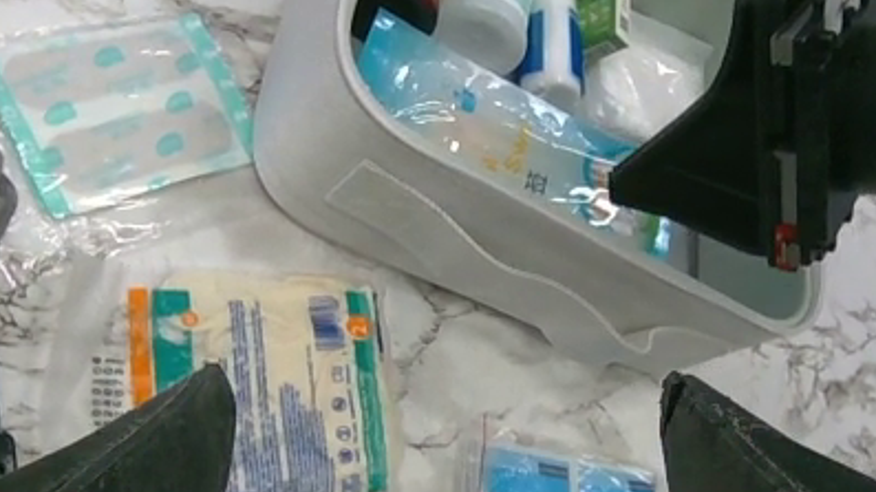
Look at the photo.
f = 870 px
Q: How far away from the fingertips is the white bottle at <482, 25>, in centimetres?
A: The white bottle at <482, 25> is 27.1 centimetres away.
